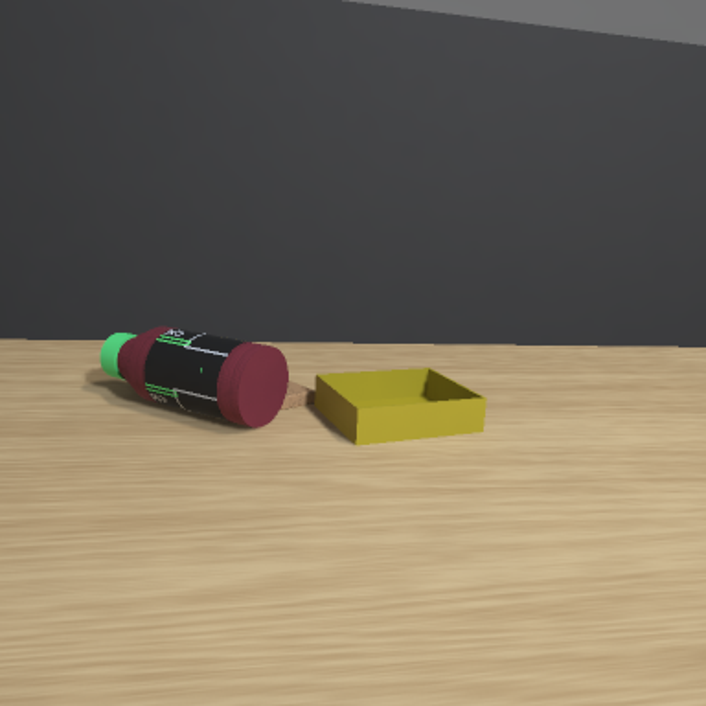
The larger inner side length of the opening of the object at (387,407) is 8.0 cm.
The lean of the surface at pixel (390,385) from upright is 0 deg.
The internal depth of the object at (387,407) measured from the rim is 2.0 cm.
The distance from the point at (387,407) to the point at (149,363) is 14.3 cm.
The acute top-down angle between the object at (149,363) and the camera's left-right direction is 29 deg.
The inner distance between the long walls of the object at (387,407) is 6.8 cm.
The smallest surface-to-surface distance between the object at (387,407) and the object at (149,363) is 2.2 cm.
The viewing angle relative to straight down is 77 deg.
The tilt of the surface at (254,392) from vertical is 0 deg.
